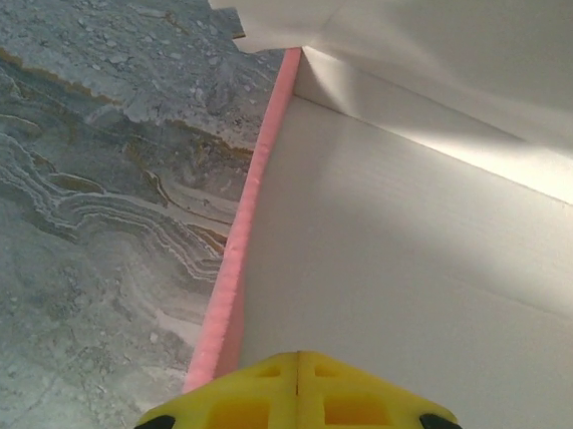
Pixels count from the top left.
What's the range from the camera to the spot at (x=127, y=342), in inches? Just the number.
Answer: 4.7
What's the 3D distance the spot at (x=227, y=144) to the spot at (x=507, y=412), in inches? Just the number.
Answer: 6.1
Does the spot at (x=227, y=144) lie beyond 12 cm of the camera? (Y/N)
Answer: Y.
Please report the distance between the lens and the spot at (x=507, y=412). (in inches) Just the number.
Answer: 6.0
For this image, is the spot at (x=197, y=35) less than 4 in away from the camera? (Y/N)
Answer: N.
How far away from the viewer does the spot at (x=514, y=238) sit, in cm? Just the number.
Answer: 17.9
